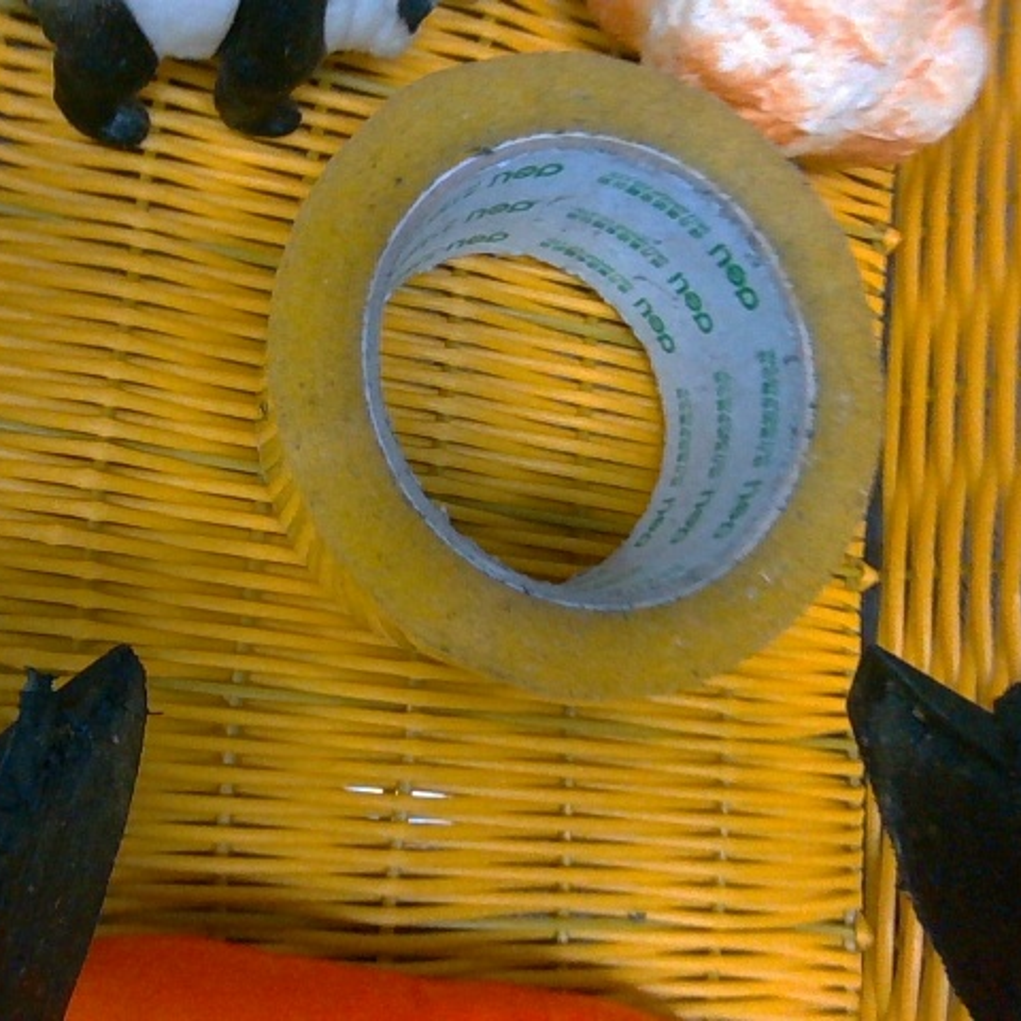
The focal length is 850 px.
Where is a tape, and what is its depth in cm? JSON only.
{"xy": [586, 164], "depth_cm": 15.0}
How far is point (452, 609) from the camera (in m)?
0.130
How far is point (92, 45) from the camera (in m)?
0.148
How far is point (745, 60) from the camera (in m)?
0.161
